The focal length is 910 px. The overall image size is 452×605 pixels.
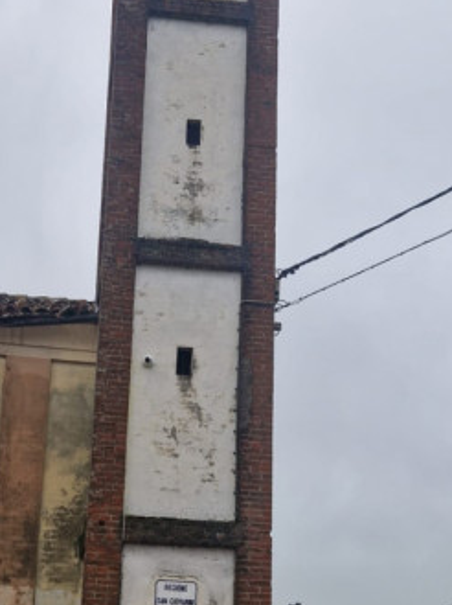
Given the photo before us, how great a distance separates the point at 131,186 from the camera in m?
11.6

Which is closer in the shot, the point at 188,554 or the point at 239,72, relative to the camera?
the point at 188,554

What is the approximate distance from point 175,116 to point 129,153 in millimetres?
835

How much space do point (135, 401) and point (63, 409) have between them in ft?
5.40

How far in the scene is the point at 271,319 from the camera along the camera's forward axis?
37.0 ft

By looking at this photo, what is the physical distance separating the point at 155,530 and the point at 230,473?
3.71 feet

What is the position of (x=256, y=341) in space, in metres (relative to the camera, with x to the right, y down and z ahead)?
(0.36, 0.49, 11.15)

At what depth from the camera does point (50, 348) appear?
39.9 feet

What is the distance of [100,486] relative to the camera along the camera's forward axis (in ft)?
33.4

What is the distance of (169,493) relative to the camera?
10.3 m

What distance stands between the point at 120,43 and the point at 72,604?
7290 mm

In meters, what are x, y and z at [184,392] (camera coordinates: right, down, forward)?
(-0.50, 1.09, 10.81)

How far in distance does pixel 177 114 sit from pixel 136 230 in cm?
172

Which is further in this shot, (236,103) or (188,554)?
(236,103)

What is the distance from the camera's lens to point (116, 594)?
32.0 feet

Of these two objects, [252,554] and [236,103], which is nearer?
[252,554]

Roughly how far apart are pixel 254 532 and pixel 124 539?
1.51 metres

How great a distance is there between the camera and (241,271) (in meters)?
11.4

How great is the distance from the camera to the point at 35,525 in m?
11.2

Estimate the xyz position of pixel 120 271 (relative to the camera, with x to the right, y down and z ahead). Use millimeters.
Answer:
(-1311, -363, 11223)

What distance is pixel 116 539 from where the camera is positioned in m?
9.97
